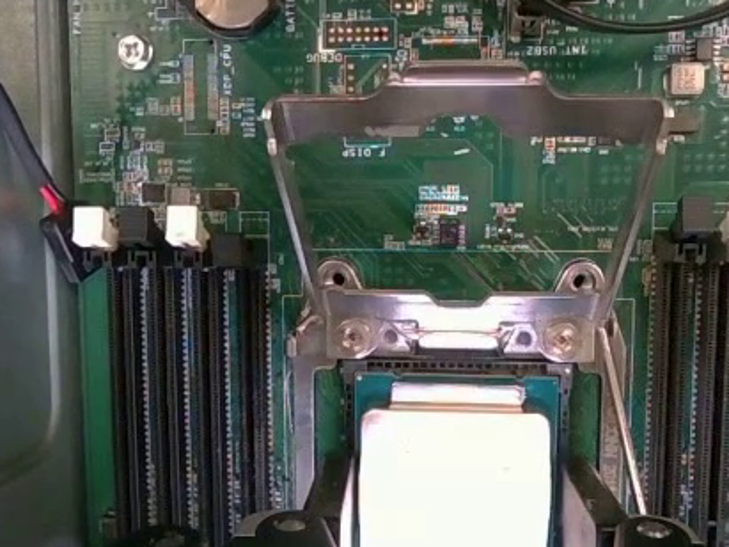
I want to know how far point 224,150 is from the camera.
Approximately 16.5 cm
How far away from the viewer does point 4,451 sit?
Approximately 14.9 cm
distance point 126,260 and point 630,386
Approximately 11.6 cm
